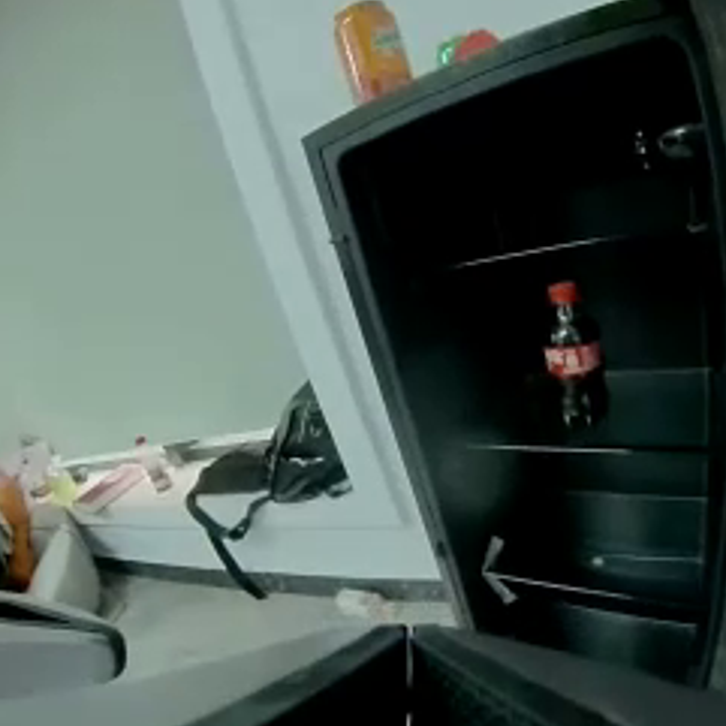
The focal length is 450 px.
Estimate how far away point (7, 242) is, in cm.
138.2
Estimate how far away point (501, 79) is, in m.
0.308
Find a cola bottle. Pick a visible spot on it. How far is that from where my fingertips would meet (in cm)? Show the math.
Where the fingertips would meet: pixel (390, 622), depth ≈ 10.7 cm
Cola bottle: pixel (576, 369), depth ≈ 48.2 cm
Forward = object depth - fingertip depth = 48.2 - 10.7 = 37.5 cm
Right of the fingertips ≈ 18.0 cm
Down from the fingertips ≈ -9.7 cm
Distance = sqrt(forward^2 + right^2 + down^2) = sqrt(37.5^2 + 18.0^2 + (-9.7)^2) = 42.7 cm
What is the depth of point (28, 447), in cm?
191.8
